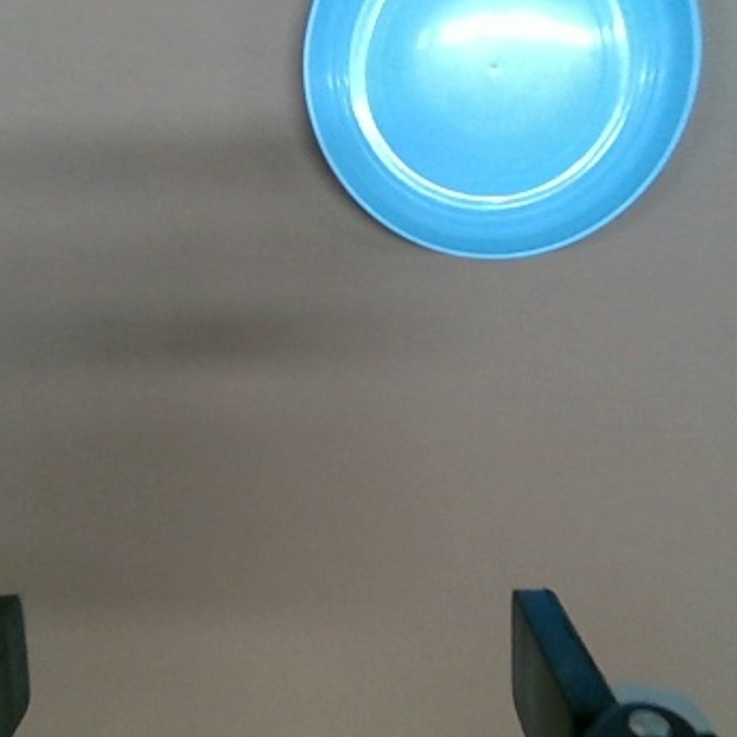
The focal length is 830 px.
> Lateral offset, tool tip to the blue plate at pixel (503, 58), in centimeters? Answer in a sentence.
Taken left-right from the claw, the blue plate at pixel (503, 58) is located 11 cm right.
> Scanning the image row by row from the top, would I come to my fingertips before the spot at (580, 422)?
No.
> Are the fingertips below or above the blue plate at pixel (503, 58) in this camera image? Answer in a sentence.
The fingertips appear below the blue plate at pixel (503, 58) in the camera image.
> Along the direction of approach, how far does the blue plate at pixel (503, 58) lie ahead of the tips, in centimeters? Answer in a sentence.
The remaining forward travel before the fingers are even with the blue plate at pixel (503, 58) is 28 cm.
